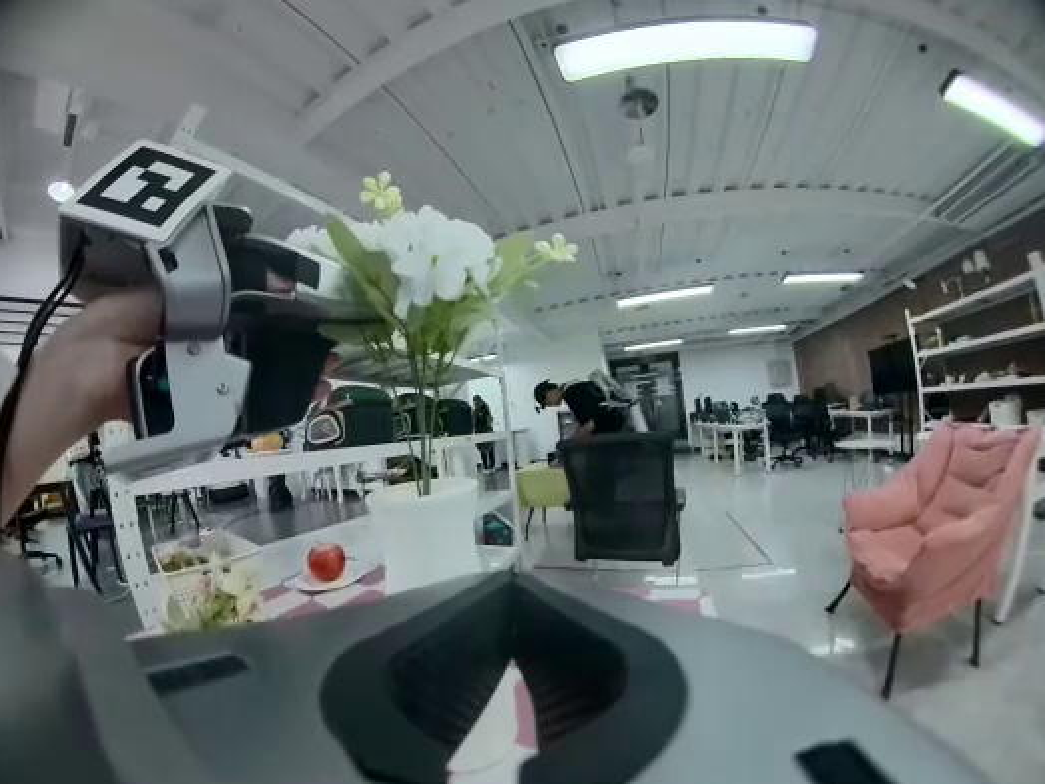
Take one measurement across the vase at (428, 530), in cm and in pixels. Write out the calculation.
Real size: about 6.3 cm
Endpoints: (379, 542), (472, 521)
Size in the image = sqrt((472 - 379)^2 + (542 - 521)^2) = 95 px
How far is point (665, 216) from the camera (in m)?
2.18
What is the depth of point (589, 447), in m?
1.24
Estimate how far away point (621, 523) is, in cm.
128.1
